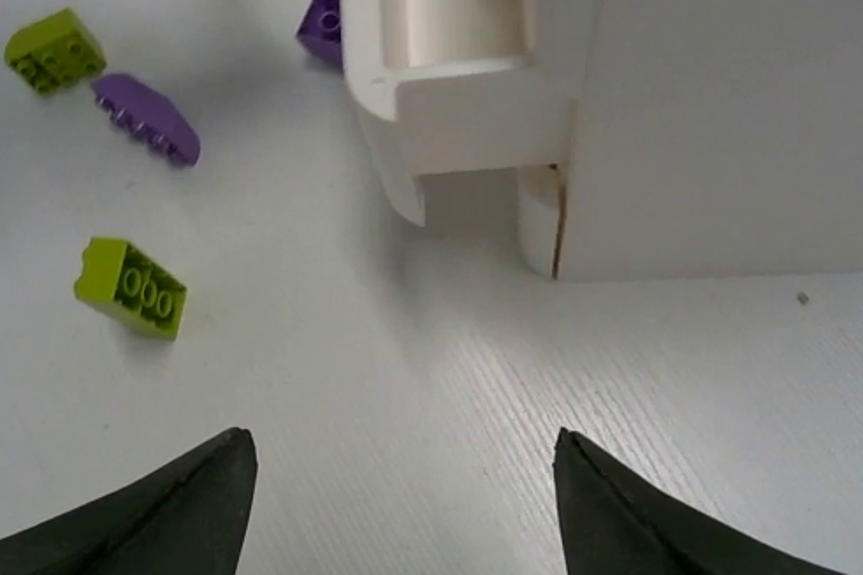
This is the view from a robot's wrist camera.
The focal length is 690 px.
If the green brick at column 122, row 282 were moved to the opposite side of the gripper, would it then be to the right of the gripper from the camera's view? Yes
Suppose the gripper picks items starting from the bottom of the frame and working up. Which of the lime brick at column 51, row 51 or the green brick at column 122, row 282 does it pick first? The green brick
If you stood in front of the camera looking at it, would the green brick at column 122, row 282 be on your right? Yes
